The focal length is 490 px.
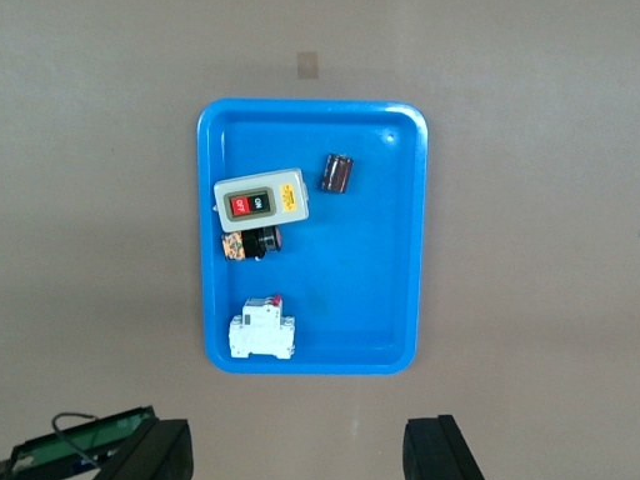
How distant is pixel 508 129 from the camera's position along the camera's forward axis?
58.2 centimetres

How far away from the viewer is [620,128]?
581 mm

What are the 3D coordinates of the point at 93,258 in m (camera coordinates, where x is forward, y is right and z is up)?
(0.611, -0.285, -0.023)

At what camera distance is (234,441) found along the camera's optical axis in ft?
2.155

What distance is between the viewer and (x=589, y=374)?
0.638 metres

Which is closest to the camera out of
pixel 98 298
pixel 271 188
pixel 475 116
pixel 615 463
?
pixel 271 188

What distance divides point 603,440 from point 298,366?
17.52 inches

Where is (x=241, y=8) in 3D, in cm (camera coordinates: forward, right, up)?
(55.9, -8.8, 26.2)

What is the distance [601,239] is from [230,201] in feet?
1.518

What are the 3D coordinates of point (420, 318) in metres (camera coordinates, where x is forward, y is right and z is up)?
(0.624, 0.131, -0.102)

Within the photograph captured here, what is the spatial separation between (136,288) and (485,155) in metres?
0.465

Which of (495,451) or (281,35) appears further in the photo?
(495,451)

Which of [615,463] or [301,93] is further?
[615,463]

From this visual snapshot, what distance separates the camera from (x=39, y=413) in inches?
25.58

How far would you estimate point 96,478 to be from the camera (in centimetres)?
15.2

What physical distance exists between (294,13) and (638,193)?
0.471m

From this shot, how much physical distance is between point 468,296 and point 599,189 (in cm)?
20.8

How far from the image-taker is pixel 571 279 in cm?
61.5

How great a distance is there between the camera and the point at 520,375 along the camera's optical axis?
2.095 ft

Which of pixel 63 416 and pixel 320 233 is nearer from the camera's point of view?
pixel 320 233

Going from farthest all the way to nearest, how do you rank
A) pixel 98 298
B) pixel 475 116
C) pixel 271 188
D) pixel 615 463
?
pixel 615 463 → pixel 98 298 → pixel 475 116 → pixel 271 188

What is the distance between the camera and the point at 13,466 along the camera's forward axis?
1.383ft

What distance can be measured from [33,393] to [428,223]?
569 millimetres
